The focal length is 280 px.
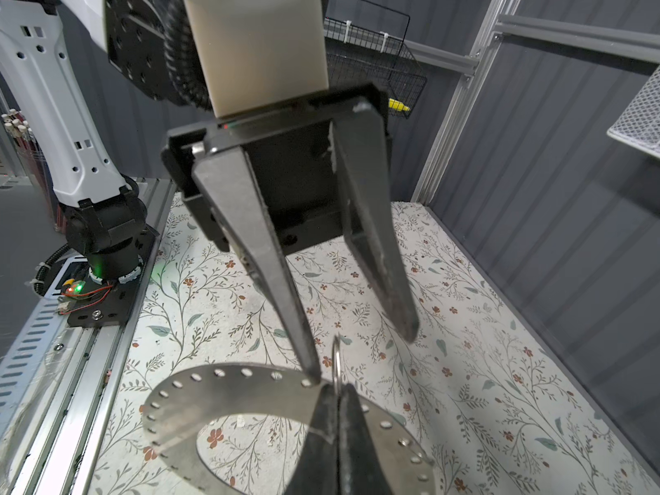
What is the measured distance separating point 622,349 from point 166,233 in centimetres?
85.0

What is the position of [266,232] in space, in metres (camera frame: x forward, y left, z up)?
(0.097, 0.022, 0.005)

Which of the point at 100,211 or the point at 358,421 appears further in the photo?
the point at 100,211

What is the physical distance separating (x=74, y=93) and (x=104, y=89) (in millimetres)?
325

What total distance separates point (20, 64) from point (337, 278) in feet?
1.629

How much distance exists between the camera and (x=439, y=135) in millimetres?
815

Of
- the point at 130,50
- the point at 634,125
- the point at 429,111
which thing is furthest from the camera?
the point at 429,111

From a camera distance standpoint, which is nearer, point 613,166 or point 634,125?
point 634,125

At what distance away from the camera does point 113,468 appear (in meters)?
0.303

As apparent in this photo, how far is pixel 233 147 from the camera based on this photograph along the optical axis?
11.1 centimetres

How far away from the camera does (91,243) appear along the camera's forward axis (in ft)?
1.304

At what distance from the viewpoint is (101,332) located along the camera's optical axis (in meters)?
0.404

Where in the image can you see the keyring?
(336, 360)

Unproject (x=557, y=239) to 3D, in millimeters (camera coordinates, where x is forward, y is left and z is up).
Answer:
(548, -463, 15)

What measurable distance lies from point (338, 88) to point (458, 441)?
44.3 centimetres

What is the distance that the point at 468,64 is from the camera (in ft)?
2.279

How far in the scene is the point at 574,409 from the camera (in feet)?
1.478

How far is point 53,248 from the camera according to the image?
490mm
